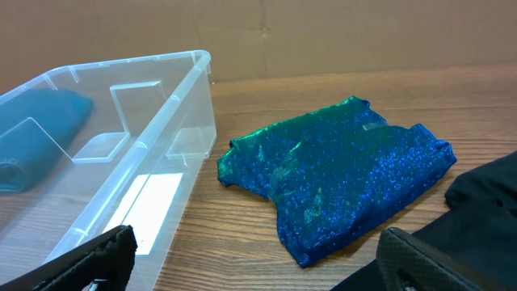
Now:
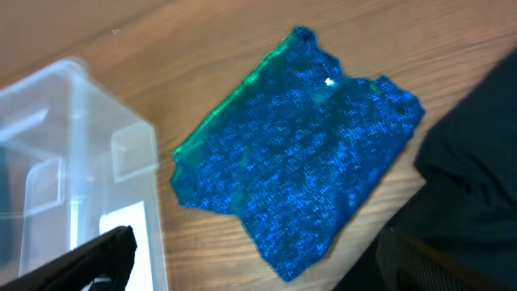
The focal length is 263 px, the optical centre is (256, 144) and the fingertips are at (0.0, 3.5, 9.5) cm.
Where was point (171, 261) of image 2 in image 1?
[184, 225]
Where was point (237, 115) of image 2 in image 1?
[298, 124]
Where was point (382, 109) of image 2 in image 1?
[419, 141]
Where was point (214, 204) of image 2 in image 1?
[251, 182]
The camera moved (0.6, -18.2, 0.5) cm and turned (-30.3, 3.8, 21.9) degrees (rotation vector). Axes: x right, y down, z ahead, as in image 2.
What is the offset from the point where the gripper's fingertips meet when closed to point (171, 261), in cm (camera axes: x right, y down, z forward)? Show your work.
In image 1: (184, 225)
Lens distortion: small
Without the rotation = (184, 225) rotated by (30.3, -3.8, -21.9) degrees = (177, 110)
Disparity in y = 110 - 261 = -151 px
Pixels from centre = 110 - 144 = -34 px
Depth = (focal length * move down - pixels from centre * move ahead) / disparity = (263 * (-18.2) - (-34) * 0.5) / (-151) = (-4786.6 - (-17)) / (-151) = -4769.6 / (-151) = 31.6 cm
Right of the camera = (x - centre x) * depth / focal length = (171 - 256) * 31.6 / 263 = -10.2 cm
Down from the camera = (y - centre y) * depth / focal length = (261 - 144) * 31.6 / 263 = 14.1 cm
Offset = (right, down, depth) - fingertips = (-10.2, 14.1, 31.6) - (0.0, 3.5, 9.5) = (-10.2, 10.6, 22.1) cm
If I closed now, would that point be between the fingertips? no
